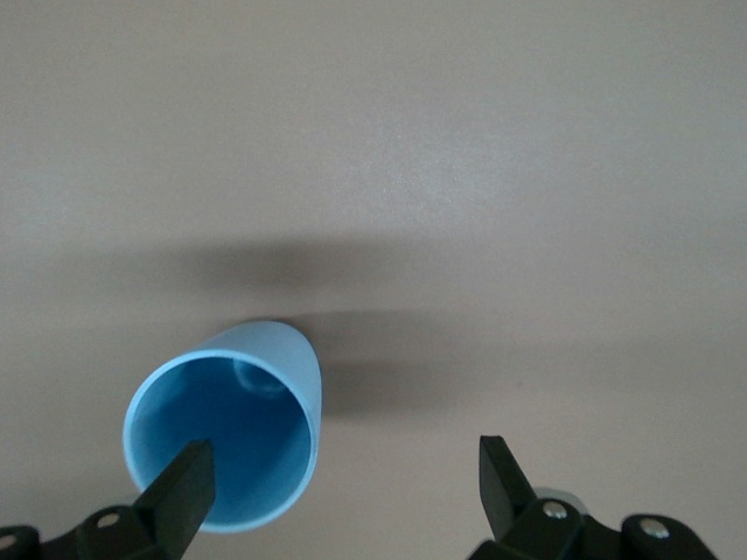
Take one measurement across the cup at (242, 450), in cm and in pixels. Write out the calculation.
Real span: about 7.4 cm
Edges: (189, 351), (277, 515)
Apparent span = sqrt((277 - 189)^2 + (515 - 351)^2) = 186 px
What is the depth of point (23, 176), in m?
0.263
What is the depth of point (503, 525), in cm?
11.8
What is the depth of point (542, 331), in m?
0.279
